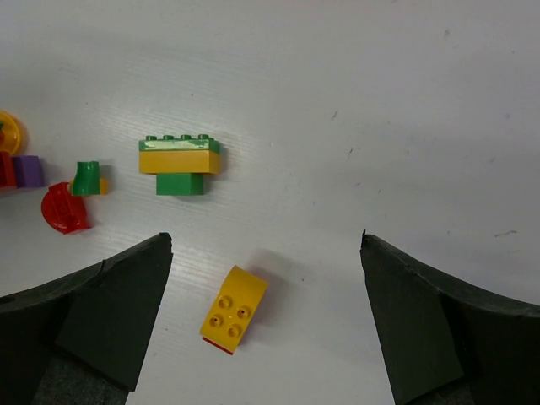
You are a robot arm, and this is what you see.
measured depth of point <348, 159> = 0.298 m
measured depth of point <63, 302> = 0.077 m
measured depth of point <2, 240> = 0.336 m
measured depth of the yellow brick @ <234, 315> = 0.252 m
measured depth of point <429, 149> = 0.291 m
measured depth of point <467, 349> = 0.066 m
